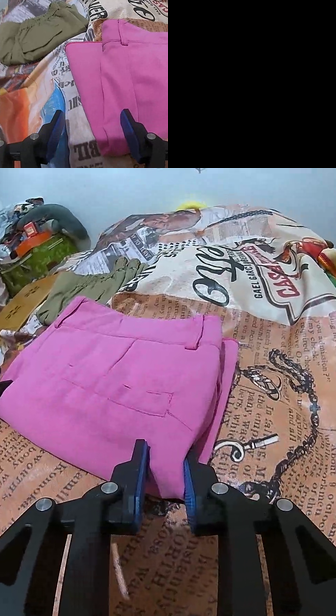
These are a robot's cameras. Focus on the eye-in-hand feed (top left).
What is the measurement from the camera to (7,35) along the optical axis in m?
0.316

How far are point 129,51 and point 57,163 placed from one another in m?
0.156

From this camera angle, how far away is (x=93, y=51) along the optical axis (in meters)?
0.171

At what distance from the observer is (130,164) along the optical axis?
0.285 ft

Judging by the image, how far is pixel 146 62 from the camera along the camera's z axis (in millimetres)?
129

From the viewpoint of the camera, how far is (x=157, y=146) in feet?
0.198

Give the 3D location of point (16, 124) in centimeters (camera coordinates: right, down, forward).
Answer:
(-13.2, 7.8, 20.5)

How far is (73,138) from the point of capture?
128mm

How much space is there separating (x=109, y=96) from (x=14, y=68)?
0.277 m

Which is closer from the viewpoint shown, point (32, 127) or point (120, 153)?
point (120, 153)

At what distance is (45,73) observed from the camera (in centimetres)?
25.5

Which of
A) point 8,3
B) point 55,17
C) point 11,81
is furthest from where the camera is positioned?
point 8,3

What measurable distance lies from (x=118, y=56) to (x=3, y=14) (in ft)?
2.990

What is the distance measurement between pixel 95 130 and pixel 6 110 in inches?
7.89

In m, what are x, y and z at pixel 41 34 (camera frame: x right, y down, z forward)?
(-0.119, -0.135, 0.307)

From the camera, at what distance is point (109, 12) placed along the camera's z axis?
24.8 centimetres

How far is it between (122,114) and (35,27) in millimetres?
356

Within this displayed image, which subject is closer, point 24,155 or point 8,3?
point 24,155

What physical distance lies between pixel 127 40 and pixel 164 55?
54 millimetres

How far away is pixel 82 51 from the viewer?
0.175 m

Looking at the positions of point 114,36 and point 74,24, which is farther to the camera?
point 74,24

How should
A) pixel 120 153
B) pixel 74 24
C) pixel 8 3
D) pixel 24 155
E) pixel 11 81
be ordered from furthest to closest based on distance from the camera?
1. pixel 8 3
2. pixel 74 24
3. pixel 11 81
4. pixel 120 153
5. pixel 24 155

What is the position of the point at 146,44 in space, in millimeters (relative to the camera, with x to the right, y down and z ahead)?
(85, -54, 149)
